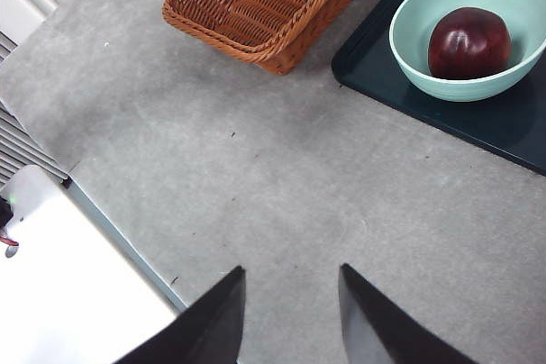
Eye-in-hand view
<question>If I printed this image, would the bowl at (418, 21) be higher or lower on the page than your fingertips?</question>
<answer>higher</answer>
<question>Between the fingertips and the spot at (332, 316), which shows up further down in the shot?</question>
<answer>the spot at (332, 316)</answer>
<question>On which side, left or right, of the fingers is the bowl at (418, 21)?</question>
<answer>right</answer>
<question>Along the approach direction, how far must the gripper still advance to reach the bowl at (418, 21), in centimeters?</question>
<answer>28.6</answer>
